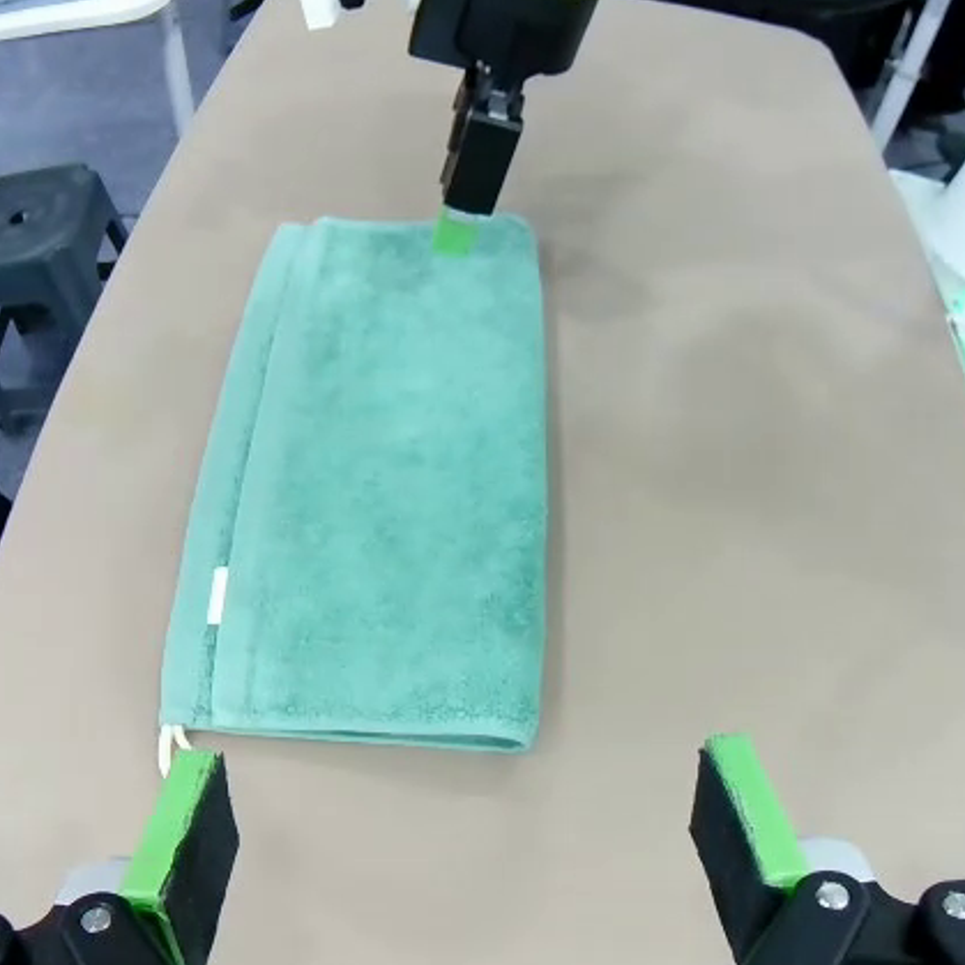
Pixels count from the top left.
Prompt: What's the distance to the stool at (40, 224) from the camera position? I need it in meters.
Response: 1.201 meters

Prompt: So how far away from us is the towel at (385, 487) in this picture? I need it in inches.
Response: 17.4 inches

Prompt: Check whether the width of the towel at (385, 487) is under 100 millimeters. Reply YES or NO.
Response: NO

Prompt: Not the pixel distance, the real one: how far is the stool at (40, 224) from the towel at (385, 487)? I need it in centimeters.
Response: 112.0 centimeters

